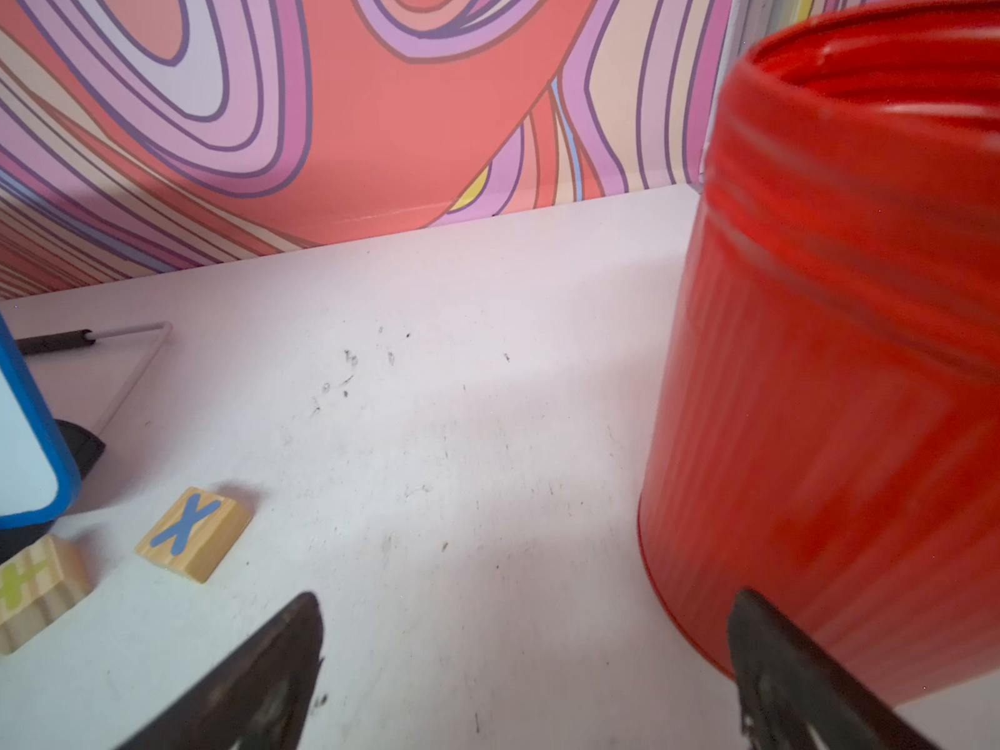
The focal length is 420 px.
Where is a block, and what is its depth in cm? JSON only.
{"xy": [189, 540], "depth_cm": 17.9}
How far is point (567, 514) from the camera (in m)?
0.190
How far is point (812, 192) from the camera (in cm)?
6.3
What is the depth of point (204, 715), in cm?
6.3
